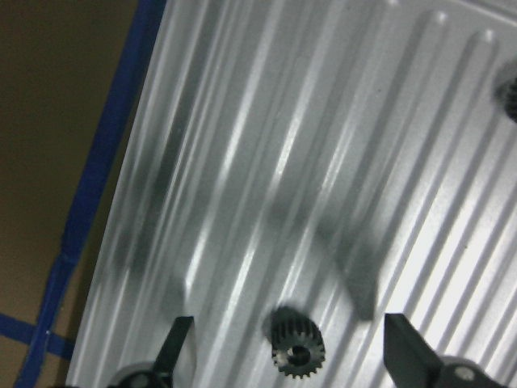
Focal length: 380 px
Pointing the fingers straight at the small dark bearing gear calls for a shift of 0.3 cm to the right and 0.0 cm down.
